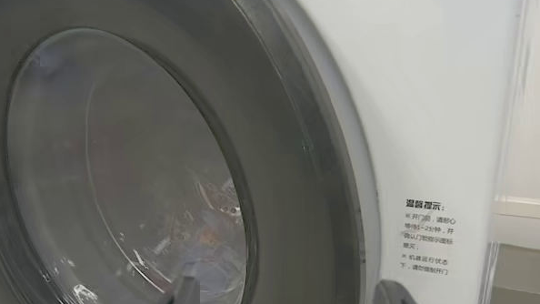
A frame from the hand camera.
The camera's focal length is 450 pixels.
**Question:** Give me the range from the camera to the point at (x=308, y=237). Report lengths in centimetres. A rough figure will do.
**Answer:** 25 cm

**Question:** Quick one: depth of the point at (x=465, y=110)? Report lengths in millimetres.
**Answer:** 241 mm

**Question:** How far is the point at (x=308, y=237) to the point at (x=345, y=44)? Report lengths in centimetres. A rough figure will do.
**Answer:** 11 cm

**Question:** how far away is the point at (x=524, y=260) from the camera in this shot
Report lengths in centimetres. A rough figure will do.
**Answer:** 103 cm

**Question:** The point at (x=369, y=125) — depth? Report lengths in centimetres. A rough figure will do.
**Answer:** 27 cm

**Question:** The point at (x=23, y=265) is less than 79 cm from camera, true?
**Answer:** yep

